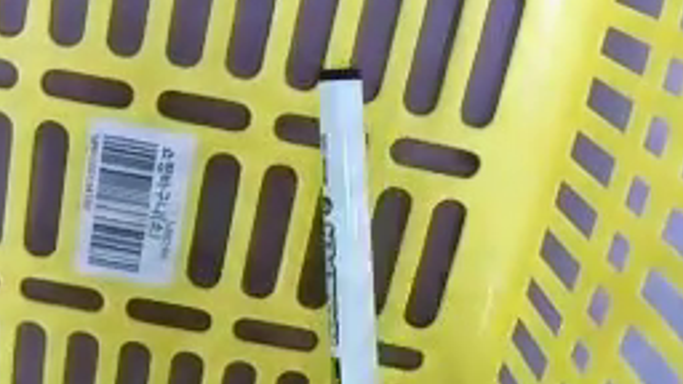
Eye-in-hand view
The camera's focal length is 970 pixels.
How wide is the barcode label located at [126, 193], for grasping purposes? 2.4 cm
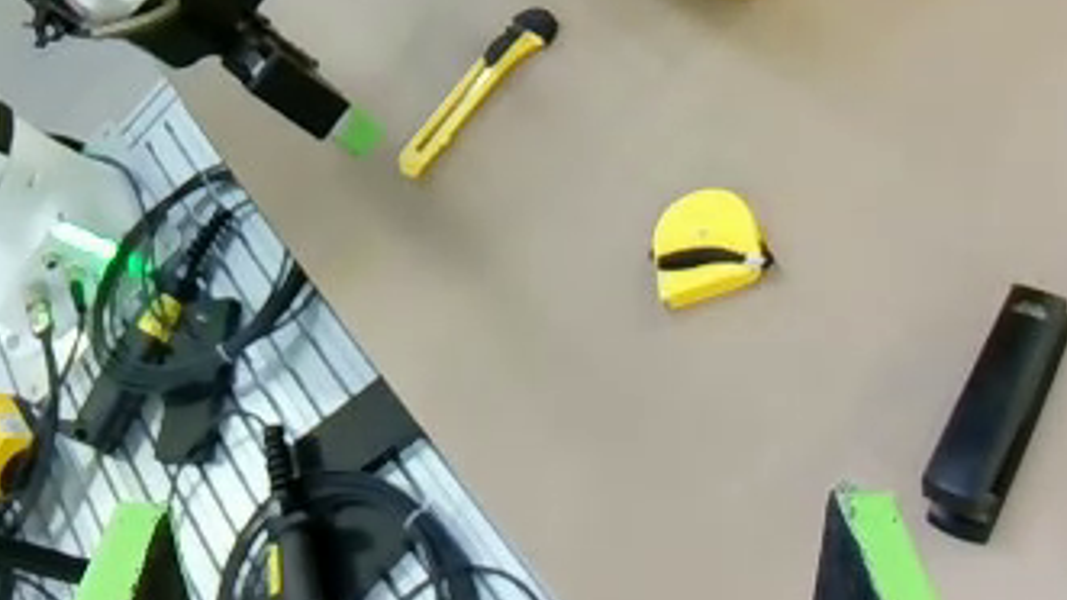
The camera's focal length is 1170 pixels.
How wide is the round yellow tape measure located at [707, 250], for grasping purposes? 6.4 cm
